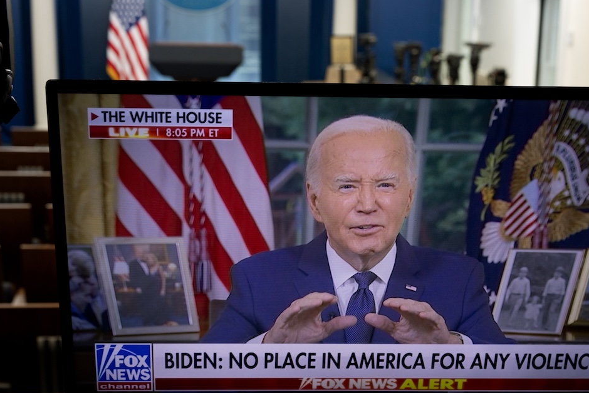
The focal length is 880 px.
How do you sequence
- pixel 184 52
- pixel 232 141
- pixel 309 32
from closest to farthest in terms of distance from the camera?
pixel 232 141 → pixel 184 52 → pixel 309 32

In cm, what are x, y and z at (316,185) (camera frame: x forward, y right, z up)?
(128, 3, 2)

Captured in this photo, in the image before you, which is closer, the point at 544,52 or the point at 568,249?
the point at 568,249

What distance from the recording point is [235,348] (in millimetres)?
1314

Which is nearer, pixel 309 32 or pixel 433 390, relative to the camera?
pixel 433 390

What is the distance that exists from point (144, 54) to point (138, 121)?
10537 millimetres

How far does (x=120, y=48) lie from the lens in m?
11.4

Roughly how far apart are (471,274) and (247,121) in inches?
15.8

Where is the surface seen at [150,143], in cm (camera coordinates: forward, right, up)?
(124, -20, 7)

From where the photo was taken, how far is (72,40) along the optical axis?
13.0 metres

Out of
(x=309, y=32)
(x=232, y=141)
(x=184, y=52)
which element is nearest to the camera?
(x=232, y=141)

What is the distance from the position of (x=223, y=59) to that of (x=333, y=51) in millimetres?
1804

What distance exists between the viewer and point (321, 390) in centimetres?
134

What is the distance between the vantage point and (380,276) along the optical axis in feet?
4.29

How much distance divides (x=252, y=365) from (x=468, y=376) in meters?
0.33

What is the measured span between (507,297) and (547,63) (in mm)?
10199

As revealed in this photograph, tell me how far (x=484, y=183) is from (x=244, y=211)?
1.16 feet

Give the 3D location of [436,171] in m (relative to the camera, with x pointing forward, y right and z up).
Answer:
(1.29, 0.21, 0.04)

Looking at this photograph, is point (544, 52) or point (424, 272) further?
point (544, 52)

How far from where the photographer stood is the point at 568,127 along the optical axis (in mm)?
1289

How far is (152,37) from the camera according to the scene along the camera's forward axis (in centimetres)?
1310

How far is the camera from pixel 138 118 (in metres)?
1.23

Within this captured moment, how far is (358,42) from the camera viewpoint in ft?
41.1
